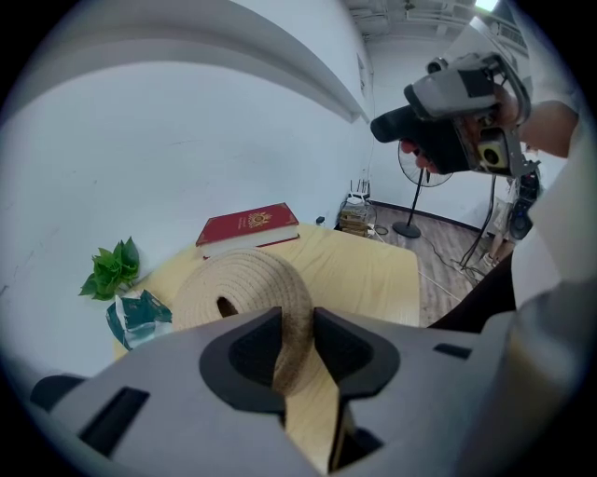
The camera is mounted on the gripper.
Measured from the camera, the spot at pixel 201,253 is 35.9 centimeters away.
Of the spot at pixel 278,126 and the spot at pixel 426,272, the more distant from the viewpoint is the spot at pixel 426,272.
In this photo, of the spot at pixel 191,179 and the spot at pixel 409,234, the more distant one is the spot at pixel 409,234.
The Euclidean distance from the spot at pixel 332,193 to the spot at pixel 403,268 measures 124.2 centimeters.
